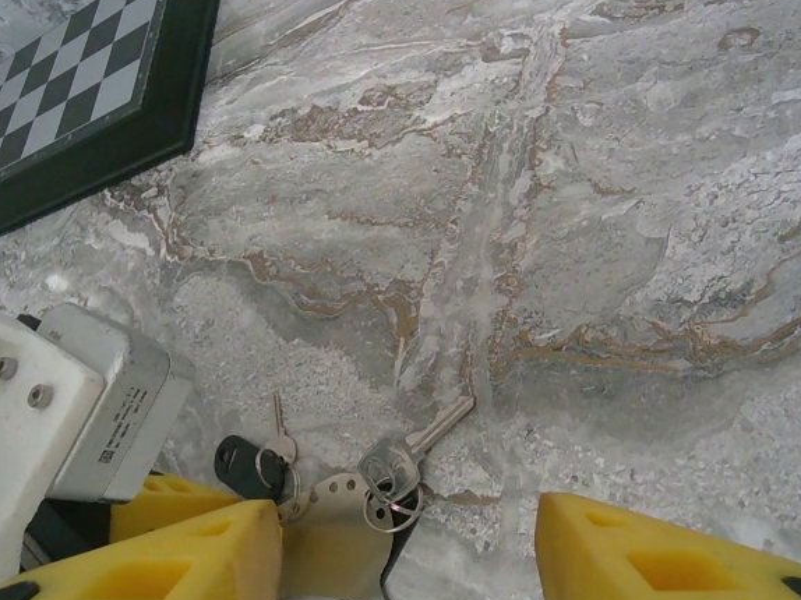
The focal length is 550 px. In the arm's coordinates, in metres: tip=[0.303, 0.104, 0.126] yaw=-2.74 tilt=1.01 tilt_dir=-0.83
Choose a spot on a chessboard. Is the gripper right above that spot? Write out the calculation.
Chessboard: at (113, 78)
Going straight down, the gripper lands at: (561, 558)
Offset right in the image: about -0.255 m
Offset up in the image: about 0.320 m
Image right, in the arm's axes = (cos(yaw), sin(yaw)) = (cos(-2.74), sin(-2.74)) = (-0.920, -0.391)
Image up, in the arm's axes = (-sin(yaw), cos(yaw)) = (0.391, -0.920)
Move = offset right * image right + offset up * image up = -0.255 * (-0.920, -0.391) + 0.320 * (0.391, -0.920) = (0.360, -0.195) m
Goal = tip + move = (0.303, 0.104) + (0.360, -0.195) = (0.663, -0.091) m
Distance to move = sqrt(0.360^2 + (-0.195)^2) = 0.409 m
Lined up (within 0.02 m)? 0.409 >= 0.02, so no
